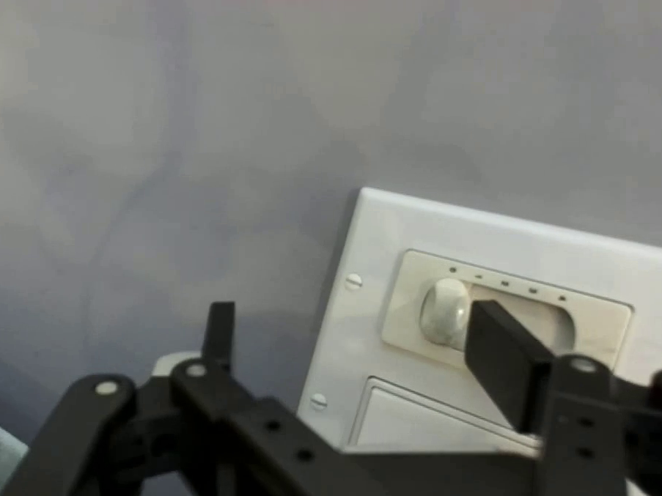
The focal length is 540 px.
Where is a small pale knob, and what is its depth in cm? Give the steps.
Location: (444, 310)
Opposite edges: (439, 344), (451, 278)
Span in the image = sqrt((451 - 439)^2 + (344 - 278)^2) = 67 px
Actual span: about 2.2 cm
Distance from the camera = focal length * actual span / span in the image = 540 * 2.2 / 67 = 17.7 cm
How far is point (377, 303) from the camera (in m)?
0.19
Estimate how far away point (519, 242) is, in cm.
17.1
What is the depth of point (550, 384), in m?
0.11
